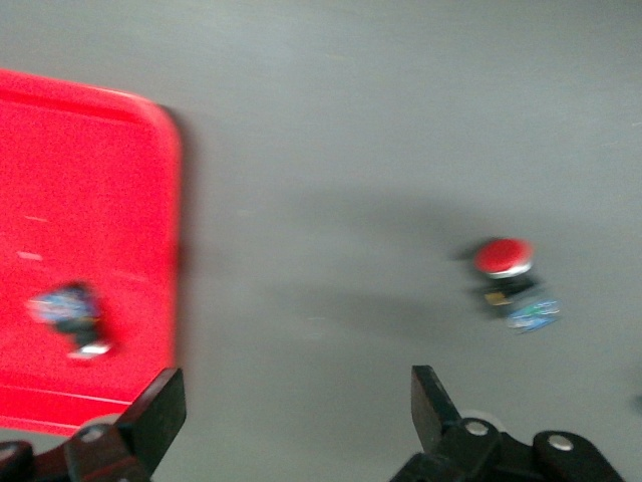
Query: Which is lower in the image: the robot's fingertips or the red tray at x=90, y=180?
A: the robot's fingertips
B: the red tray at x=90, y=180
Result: A
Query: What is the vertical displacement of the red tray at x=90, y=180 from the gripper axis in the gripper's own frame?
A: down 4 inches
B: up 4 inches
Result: B
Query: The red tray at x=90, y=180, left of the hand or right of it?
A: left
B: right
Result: A
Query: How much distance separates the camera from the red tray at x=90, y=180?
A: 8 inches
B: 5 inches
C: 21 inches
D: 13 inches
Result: D
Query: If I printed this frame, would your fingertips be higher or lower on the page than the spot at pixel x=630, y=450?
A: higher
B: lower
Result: A
